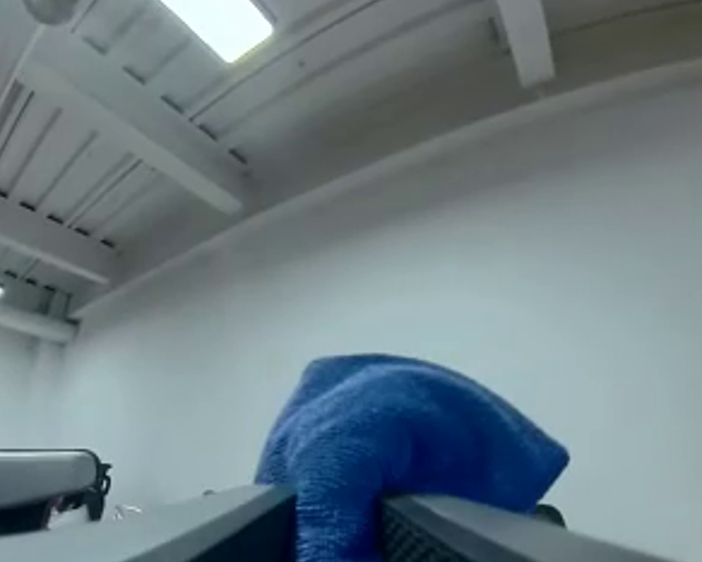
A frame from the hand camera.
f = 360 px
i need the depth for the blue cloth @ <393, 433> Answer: Seen from the camera, the blue cloth @ <393, 433> lies at a depth of 0.102 m.
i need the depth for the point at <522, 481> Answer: Seen from the camera, the point at <522, 481> lies at a depth of 0.109 m.
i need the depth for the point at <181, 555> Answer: Seen from the camera, the point at <181, 555> lies at a depth of 0.054 m.
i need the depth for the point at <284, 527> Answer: Seen from the camera, the point at <284, 527> lies at a depth of 0.089 m.
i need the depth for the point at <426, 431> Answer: Seen from the camera, the point at <426, 431> lies at a depth of 0.105 m.
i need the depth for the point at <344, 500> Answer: Seen from the camera, the point at <344, 500> lies at a depth of 0.093 m.
